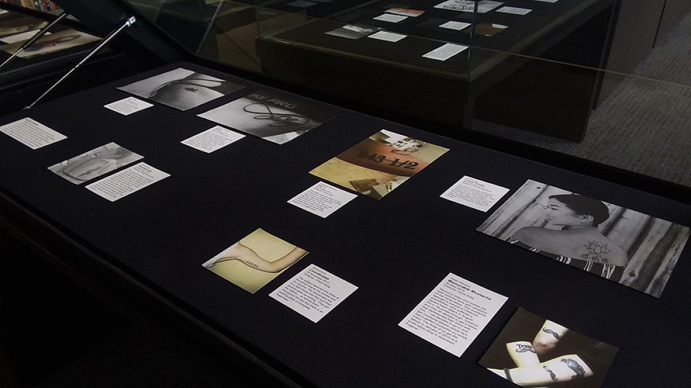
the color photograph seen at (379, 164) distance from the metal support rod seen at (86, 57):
0.68 m
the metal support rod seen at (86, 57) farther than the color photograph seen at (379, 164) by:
0.31 m
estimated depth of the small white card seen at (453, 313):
1.06 m
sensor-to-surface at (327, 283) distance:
1.11 m
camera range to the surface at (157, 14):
1.78 m
